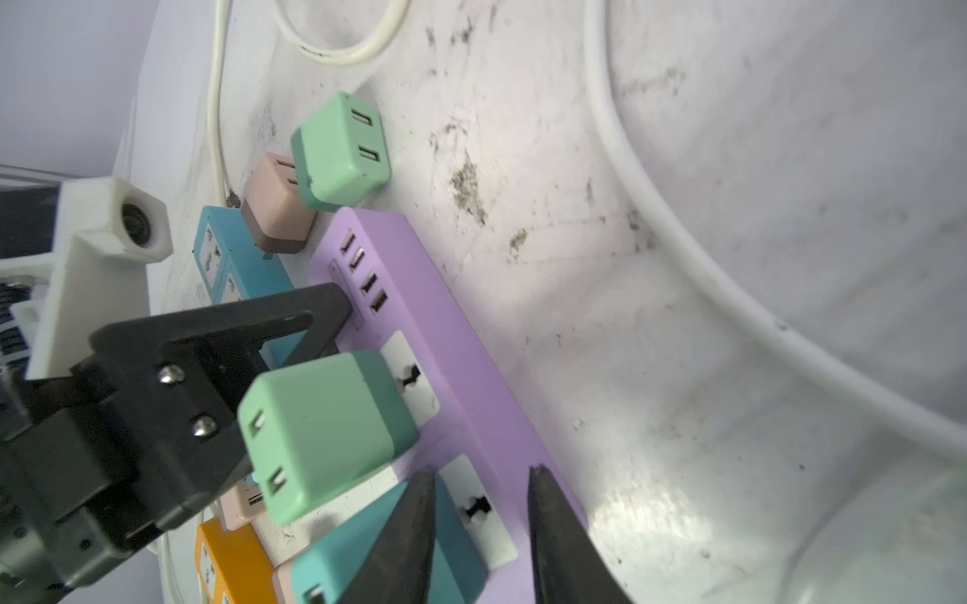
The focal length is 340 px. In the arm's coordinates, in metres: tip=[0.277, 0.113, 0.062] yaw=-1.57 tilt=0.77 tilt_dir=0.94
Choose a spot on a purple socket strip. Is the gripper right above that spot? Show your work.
Purple socket strip: pixel (370, 244)
Where the gripper would land: (550, 425)
Gap right in the picture ≈ -0.065 m
Gap up in the picture ≈ 0.067 m
Picture right, in the arm's axes = (cos(yaw), sin(yaw)) = (cos(-1.57), sin(-1.57)) = (0.001, -1.000)
Picture up, in the arm's axes = (-sin(yaw), cos(yaw)) = (1.000, 0.001)
Move = gap right * picture right + gap up * picture up = -0.065 * (0.001, -1.000) + 0.067 * (1.000, 0.001) = (0.067, 0.065) m
New position = tip + move = (0.277, 0.113) + (0.067, 0.065) = (0.344, 0.178) m
Distance to move = sqrt(0.067^2 + 0.065^2) = 0.093 m
Lined up (within 0.02 m)? 0.093 >= 0.02, so no
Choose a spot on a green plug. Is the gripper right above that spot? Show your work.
Green plug: pixel (327, 424)
Where the gripper would land: (550, 425)
Gap right in the picture ≈ -0.044 m
Gap up in the picture ≈ 0.011 m
Picture right, in the arm's axes = (cos(yaw), sin(yaw)) = (cos(-1.57), sin(-1.57)) = (0.001, -1.000)
Picture up, in the arm's axes = (-sin(yaw), cos(yaw)) = (1.000, 0.001)
Move = gap right * picture right + gap up * picture up = -0.044 * (0.001, -1.000) + 0.011 * (1.000, 0.001) = (0.011, 0.044) m
New position = tip + move = (0.277, 0.113) + (0.011, 0.044) = (0.288, 0.157) m
Distance to move = sqrt(0.011^2 + 0.044^2) = 0.045 m
Lined up (within 0.02 m)? 0.045 >= 0.02, so no
